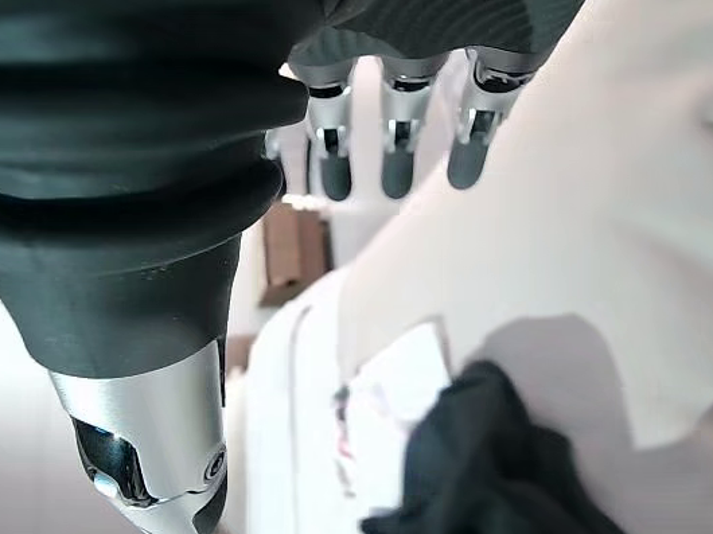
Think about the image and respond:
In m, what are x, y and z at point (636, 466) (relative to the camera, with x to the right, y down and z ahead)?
(0.180, 0.128, 0.271)

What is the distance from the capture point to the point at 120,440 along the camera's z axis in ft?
0.207

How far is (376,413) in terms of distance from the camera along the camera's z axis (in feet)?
1.482

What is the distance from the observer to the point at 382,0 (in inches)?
3.21

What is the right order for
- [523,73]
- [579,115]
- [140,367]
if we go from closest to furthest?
[140,367], [523,73], [579,115]

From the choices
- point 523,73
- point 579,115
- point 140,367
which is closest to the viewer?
point 140,367

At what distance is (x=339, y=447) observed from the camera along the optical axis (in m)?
0.532

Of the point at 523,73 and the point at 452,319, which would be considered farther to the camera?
the point at 452,319

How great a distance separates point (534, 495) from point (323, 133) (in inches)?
9.50

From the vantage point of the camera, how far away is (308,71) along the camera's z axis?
11.7 cm

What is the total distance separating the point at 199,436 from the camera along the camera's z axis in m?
0.070

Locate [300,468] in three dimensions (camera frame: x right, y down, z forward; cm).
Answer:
(-12.1, 44.4, 90.0)

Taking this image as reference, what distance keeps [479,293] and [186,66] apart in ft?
1.188

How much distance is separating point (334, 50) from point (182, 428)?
8.6cm

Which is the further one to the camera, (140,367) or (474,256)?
(474,256)

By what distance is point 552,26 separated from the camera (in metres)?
0.101

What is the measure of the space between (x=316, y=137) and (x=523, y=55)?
7.3 cm

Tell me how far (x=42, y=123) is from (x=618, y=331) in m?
0.332

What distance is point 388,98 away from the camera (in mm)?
143

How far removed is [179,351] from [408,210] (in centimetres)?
50.8

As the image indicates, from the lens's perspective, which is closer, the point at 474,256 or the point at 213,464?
the point at 213,464

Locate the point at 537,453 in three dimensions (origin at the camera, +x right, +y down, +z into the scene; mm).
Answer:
(117, 121, 272)

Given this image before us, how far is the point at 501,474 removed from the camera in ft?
0.865
